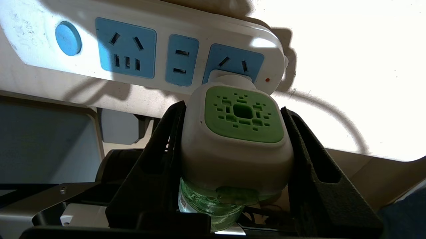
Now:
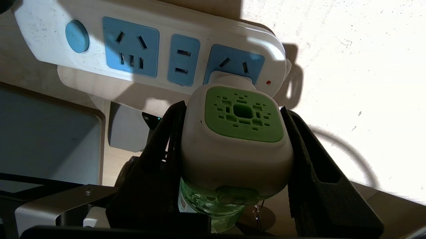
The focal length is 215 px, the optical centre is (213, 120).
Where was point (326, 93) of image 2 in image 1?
hidden
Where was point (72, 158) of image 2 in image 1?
[69, 158]
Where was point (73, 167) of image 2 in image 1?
[72, 167]
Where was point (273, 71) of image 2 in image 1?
moved
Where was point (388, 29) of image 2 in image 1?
out of view
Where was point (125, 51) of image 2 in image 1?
moved
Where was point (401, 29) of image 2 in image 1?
out of view
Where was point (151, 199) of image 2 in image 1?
on the gripper
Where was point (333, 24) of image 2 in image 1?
out of view
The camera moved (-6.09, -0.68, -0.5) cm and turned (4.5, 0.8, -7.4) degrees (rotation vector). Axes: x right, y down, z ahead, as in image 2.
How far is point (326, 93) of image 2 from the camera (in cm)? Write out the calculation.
Match in image 1: hidden, so can't triangulate
Estimated depth ≈ 18.4 cm
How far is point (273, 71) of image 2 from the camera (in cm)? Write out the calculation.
Match in image 1: it moved, so can't triangulate
Estimated depth ≈ 13.2 cm
